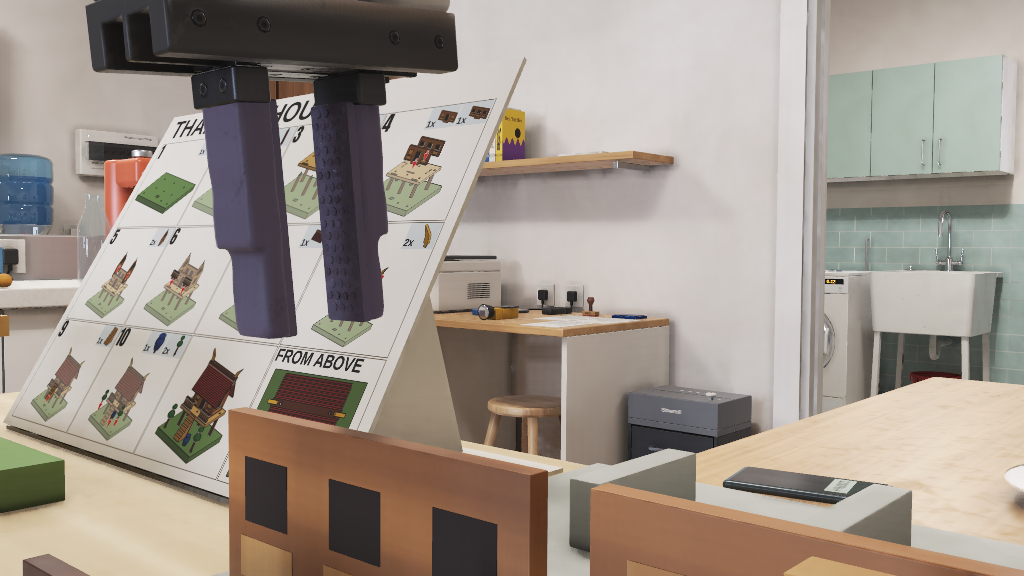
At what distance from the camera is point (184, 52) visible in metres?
0.25

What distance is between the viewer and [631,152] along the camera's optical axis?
9.766ft

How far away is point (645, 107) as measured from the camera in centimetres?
323.4

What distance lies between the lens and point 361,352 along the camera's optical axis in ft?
1.69

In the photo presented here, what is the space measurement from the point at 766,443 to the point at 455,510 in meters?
0.88

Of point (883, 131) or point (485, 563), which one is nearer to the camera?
point (485, 563)

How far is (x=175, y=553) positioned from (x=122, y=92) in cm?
469.3

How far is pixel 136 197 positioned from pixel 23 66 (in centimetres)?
409.2

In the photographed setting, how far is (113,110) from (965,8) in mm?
4785

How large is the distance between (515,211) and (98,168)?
2.22 meters

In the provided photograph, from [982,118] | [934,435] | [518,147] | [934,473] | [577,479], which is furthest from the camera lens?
[982,118]

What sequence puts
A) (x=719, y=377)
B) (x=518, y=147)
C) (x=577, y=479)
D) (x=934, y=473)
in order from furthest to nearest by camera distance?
(x=518, y=147) > (x=719, y=377) > (x=934, y=473) > (x=577, y=479)

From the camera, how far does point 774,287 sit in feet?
9.63

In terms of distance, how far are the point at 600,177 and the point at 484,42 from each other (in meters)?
0.82

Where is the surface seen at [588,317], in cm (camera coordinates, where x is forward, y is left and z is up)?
(318.2, -26.5, -10.2)

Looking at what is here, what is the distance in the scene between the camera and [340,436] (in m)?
0.30

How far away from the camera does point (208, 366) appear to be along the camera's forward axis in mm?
601

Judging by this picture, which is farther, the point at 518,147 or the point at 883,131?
the point at 883,131

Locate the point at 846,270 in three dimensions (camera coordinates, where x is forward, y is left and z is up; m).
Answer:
(5.904, -2.148, 0.112)

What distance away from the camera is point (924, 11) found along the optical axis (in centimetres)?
554.9

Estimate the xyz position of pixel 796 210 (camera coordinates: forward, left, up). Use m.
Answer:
(2.864, -0.886, 0.241)

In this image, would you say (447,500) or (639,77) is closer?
(447,500)

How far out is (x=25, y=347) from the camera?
191.1 cm
